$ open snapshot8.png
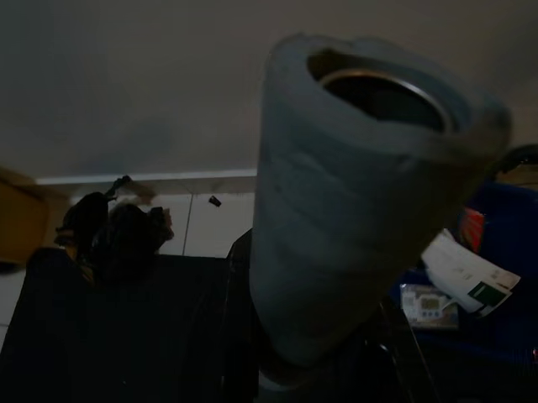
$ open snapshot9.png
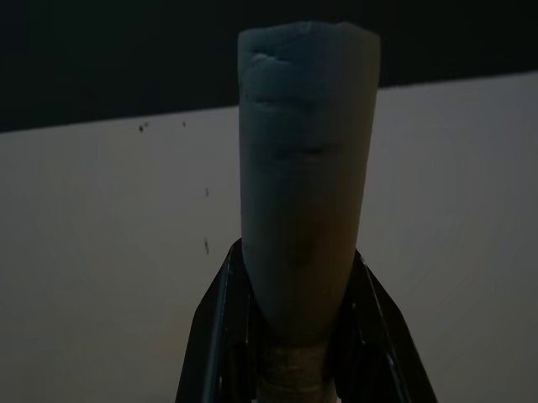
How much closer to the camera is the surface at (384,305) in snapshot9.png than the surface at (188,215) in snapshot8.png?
655 mm.
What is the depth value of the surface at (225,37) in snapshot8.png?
~353 mm.
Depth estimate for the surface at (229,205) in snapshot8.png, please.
~712 mm.
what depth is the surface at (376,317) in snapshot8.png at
~66 mm.
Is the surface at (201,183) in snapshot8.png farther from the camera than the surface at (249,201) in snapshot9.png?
Yes.
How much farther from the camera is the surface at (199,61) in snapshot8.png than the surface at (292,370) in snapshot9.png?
312 mm.
